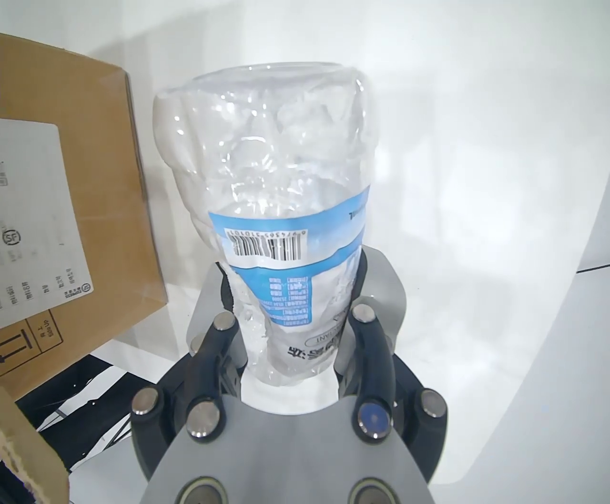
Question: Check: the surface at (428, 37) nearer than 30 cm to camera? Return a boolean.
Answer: True

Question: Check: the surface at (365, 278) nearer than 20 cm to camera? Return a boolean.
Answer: True

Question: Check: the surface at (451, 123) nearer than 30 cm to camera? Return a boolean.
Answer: True

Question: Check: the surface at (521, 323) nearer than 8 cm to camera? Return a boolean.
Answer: False

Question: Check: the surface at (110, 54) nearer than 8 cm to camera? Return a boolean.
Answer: False

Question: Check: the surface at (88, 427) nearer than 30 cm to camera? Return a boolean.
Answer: False

